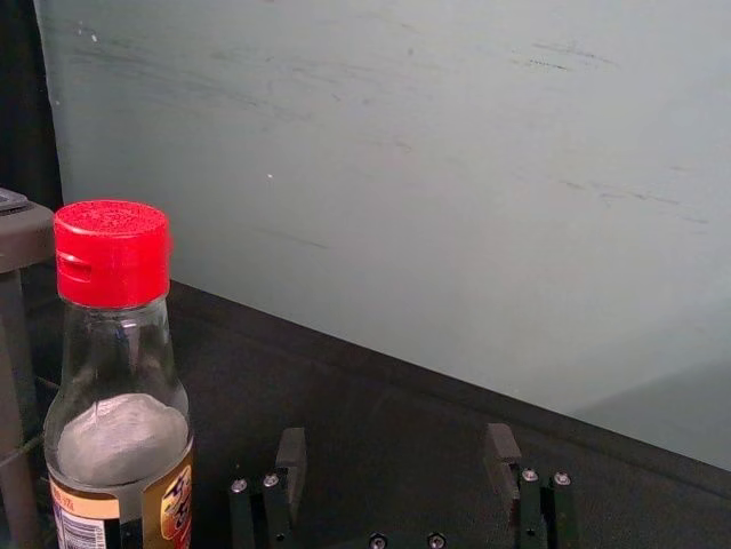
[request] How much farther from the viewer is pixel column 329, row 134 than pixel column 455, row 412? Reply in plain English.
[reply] The range offset of pixel column 329, row 134 beyond pixel column 455, row 412 is 31 centimeters.
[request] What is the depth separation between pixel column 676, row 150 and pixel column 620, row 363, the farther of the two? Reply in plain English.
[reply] Depth-wise, pixel column 620, row 363 exceeds pixel column 676, row 150 by 12 centimeters.
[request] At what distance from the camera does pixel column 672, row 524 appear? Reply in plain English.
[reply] By my estimate, pixel column 672, row 524 is 29 centimeters from the camera.
